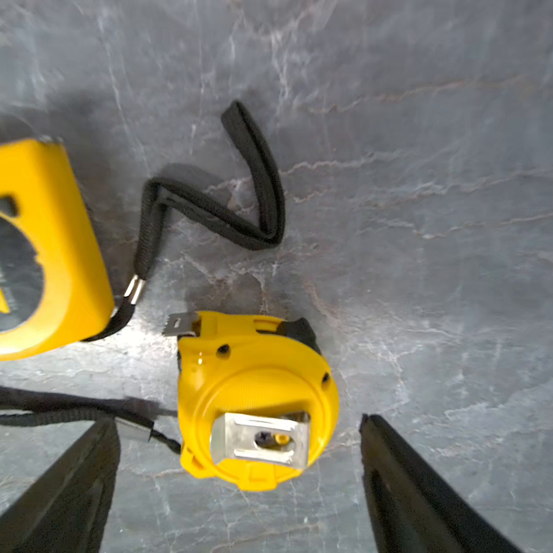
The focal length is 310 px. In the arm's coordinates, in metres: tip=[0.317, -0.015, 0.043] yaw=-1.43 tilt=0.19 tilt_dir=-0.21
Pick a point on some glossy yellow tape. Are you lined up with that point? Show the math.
Glossy yellow tape: at (255, 383)
Going straight down, the gripper lands at: (236, 420)
Offset right in the image ≈ 0.007 m
Offset up in the image ≈ 0.013 m
Image right, in the arm's axes = (cos(yaw), sin(yaw)) = (cos(-1.43), sin(-1.43)) = (0.140, -0.990)
Image up, in the arm's axes = (-sin(yaw), cos(yaw)) = (0.990, 0.140)
Move = offset right · image right + offset up · image up = 0.007 · (0.140, -0.990) + 0.013 · (0.990, 0.140) = (0.014, -0.005) m
Goal = tip + move = (0.317, -0.015) + (0.014, -0.005) = (0.331, -0.020) m
Length of the move = √(0.014² + (-0.005)²) = 0.015 m
Lined up (within 0.02 m)? 0.015 < 0.02, so yes
